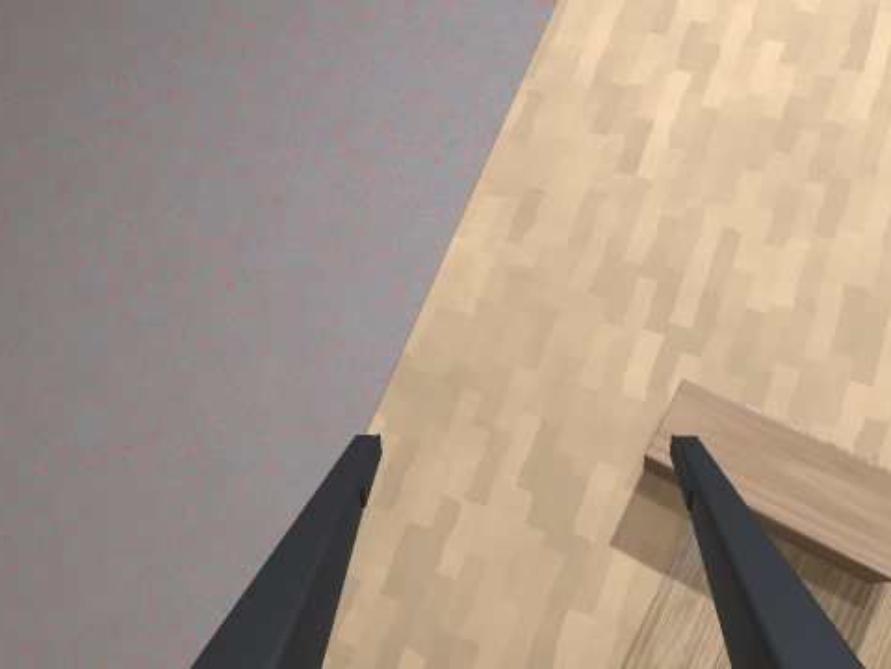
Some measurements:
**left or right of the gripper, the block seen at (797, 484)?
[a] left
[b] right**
b

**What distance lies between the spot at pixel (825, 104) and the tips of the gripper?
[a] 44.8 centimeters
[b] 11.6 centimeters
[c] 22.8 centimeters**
a

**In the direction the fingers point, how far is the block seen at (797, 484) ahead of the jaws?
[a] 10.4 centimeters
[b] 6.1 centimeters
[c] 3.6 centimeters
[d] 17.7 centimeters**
d

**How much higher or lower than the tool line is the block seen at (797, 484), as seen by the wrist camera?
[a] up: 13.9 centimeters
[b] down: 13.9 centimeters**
b

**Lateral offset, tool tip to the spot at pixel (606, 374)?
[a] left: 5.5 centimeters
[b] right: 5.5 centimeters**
b

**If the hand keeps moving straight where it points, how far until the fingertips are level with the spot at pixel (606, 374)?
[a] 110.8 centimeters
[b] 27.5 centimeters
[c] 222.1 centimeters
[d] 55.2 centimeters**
b

